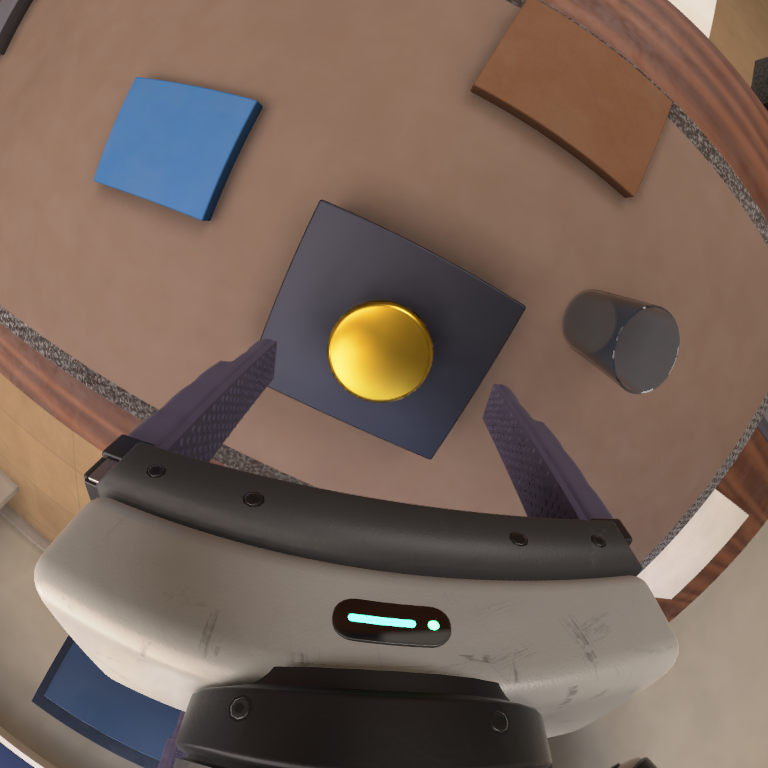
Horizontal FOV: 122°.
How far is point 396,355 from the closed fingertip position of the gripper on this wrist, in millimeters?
29

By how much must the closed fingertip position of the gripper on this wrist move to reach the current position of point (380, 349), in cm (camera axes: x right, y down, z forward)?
(-0.2, -2.0, 2.1)

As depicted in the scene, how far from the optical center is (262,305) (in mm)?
315

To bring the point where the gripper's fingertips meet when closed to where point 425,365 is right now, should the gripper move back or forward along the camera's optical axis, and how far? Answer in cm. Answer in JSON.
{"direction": "forward", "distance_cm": 2.5}

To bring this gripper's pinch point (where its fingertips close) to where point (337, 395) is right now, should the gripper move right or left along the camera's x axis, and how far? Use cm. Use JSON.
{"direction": "left", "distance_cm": 3.6}

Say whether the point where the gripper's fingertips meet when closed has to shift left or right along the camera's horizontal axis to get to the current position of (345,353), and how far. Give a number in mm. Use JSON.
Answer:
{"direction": "left", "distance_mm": 24}

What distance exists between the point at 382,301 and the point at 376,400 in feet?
0.219

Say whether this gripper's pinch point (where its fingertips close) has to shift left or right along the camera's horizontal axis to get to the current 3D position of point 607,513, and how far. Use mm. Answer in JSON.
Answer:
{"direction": "right", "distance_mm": 77}

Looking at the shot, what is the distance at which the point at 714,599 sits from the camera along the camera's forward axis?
902 mm

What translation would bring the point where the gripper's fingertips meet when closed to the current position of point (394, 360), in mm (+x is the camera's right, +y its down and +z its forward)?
(7, -13, 24)

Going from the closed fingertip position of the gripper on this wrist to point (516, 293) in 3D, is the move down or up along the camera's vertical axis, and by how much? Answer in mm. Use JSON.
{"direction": "up", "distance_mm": 81}

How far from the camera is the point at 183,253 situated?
29.5 centimetres

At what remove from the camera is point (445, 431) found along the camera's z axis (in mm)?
291

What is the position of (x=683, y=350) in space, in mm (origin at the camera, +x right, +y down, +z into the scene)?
(351, -39, 318)

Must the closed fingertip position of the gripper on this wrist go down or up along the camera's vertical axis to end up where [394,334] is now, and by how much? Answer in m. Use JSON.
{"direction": "up", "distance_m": 0.029}

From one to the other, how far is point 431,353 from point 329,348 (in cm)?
6.6

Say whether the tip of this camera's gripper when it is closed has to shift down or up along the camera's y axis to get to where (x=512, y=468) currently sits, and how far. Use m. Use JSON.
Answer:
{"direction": "down", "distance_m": 0.041}

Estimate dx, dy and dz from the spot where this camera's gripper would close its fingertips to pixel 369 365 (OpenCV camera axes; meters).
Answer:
(-0.009, -0.010, 0.025)

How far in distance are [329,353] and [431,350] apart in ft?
0.217

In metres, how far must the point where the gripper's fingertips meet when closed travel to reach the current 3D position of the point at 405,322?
0.042
